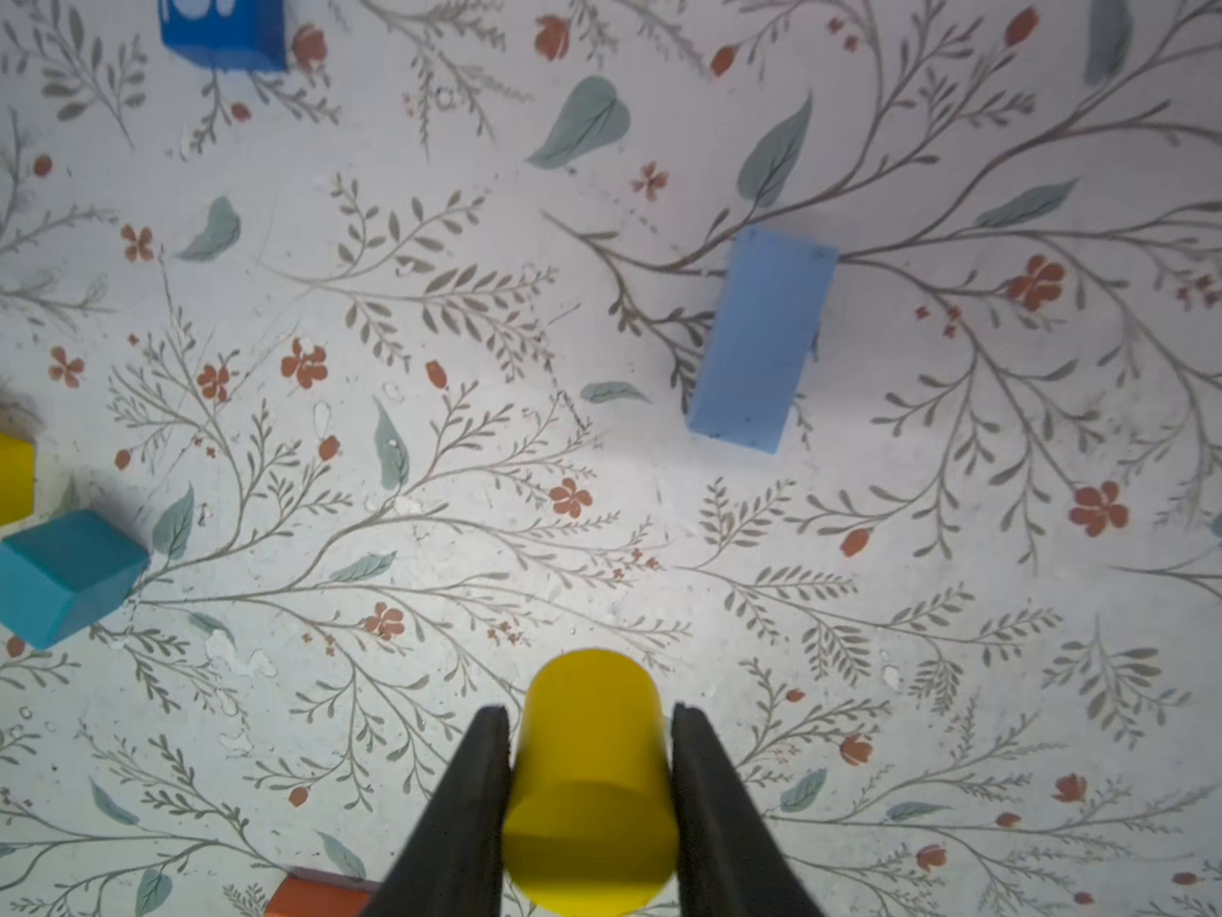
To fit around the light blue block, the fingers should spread 1.2 inches.
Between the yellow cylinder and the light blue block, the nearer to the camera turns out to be the yellow cylinder.
